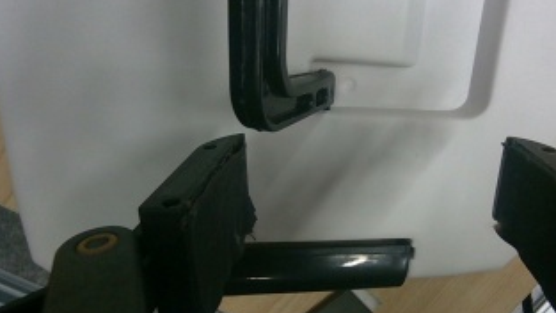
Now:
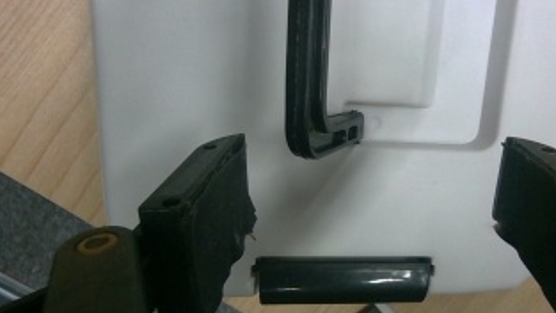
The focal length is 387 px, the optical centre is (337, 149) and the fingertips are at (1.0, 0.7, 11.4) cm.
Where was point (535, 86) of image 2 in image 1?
[535, 44]
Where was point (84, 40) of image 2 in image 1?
out of view
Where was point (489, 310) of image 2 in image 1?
[469, 287]
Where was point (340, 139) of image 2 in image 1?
[306, 105]
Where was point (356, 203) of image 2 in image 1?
[327, 180]
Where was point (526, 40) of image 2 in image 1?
out of view
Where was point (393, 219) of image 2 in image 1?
[370, 198]
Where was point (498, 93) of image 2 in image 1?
[492, 52]
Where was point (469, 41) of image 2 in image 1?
out of view
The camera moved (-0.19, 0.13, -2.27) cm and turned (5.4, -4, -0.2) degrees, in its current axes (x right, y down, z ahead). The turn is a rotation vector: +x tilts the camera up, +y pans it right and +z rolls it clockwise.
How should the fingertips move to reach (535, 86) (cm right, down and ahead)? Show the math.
Match in image 1: (535, 44)
Lens distortion: small
Corrected for the turn = (535, 44) rotated by (-5.4, 4, 0.2) degrees = (566, 80)
Shift in x = 566 - 535 = 31 px
Pixels from centre = 566 - 337 = 229 px
Depth = (focal length * move right - pixels from centre * move ahead) / shift = (387 * (-0.19) - 229 * (-2.27)) / 31 = (-73.53 - (-519.83)) / 31 = 446.3 / 31 = 14.4 cm
Right of the camera = (x - centre x) * depth / focal length = (535 - 337) * 14.4 / 387 = 7.4 cm
Down from the camera = (y - centre y) * depth / focal length = (86 - 149) * 14.4 / 387 = -2.3 cm
From the fingertips = (right, down, depth) - fingertips = (7.4, -2.3, 14.4) - (1.0, 0.7, 11.4) = (6.4, -3.0, 3.0) cm
If I closed now, would that point be between the fingertips? no
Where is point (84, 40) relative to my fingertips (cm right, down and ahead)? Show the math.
Match in image 1: out of view, so can't triangulate
Depth by eye ≈ 14.6 cm
Right of the camera ≈ -9.7 cm
Down from the camera ≈ -4.2 cm
From the fingertips = (right, down, depth) - fingertips = (-9.7, -4.2, 14.6) - (1.0, 0.7, 11.4) = (-10.7, -4.9, 3.2) cm
If I closed now, would that point be between the fingertips? no
